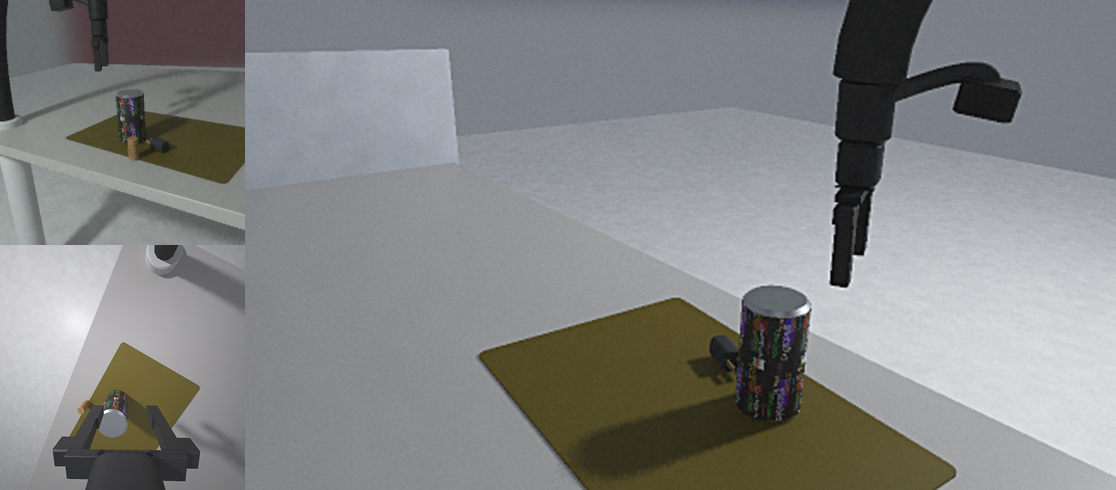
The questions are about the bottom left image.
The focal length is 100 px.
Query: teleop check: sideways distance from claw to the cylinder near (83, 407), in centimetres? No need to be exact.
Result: left: 12 cm
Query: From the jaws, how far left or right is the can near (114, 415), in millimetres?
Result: left: 20 mm
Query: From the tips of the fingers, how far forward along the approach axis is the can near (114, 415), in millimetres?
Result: 54 mm
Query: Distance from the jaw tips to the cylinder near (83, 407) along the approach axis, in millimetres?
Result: 135 mm
